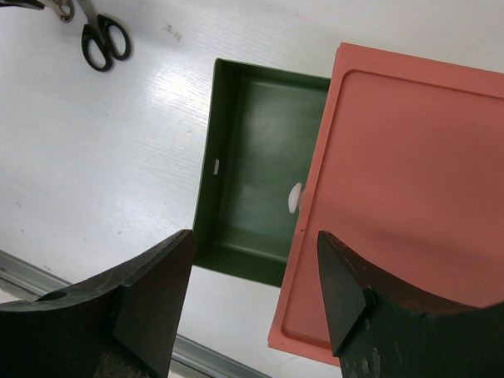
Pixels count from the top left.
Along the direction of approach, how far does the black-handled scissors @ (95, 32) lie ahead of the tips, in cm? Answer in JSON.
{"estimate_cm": 33.8}
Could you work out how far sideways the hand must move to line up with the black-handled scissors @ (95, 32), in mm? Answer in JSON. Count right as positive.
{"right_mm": -213}
